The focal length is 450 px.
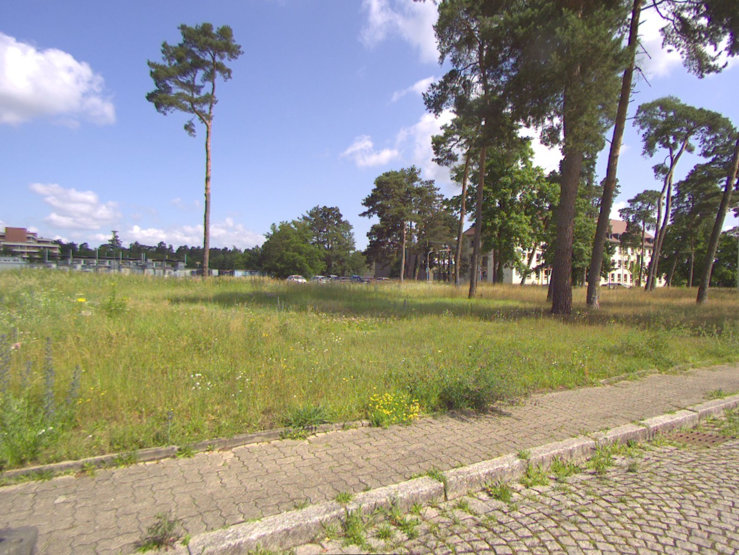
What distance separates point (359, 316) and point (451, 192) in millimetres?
45068

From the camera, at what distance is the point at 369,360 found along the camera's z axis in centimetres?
768

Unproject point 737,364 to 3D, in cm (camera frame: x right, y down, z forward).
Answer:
(685, 155, 849)

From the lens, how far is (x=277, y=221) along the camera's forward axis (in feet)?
248

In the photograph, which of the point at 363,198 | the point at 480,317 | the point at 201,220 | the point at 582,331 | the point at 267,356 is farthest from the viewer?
the point at 363,198

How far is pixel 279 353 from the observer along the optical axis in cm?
754

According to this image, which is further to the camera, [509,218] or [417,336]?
[509,218]

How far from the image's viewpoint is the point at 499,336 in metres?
9.98

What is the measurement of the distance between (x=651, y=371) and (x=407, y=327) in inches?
211

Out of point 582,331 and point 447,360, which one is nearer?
point 447,360

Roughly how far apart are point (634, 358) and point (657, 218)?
4196 cm

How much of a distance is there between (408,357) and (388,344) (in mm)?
1440

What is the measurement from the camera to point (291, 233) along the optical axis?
69.4m

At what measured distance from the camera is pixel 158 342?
285 inches

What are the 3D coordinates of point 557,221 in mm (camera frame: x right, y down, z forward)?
(6589, -1893, 16026)

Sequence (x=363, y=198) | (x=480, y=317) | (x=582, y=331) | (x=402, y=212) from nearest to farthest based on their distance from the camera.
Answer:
(x=582, y=331)
(x=480, y=317)
(x=402, y=212)
(x=363, y=198)

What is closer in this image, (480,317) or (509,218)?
(480,317)

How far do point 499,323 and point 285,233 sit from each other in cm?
6398

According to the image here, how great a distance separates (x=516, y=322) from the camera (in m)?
12.7

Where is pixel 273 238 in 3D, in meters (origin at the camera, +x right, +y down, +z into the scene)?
(-15.35, -5.94, 72.64)

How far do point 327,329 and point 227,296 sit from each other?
9.45 metres

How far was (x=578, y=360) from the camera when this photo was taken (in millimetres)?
7462

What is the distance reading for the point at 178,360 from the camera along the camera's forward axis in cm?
678
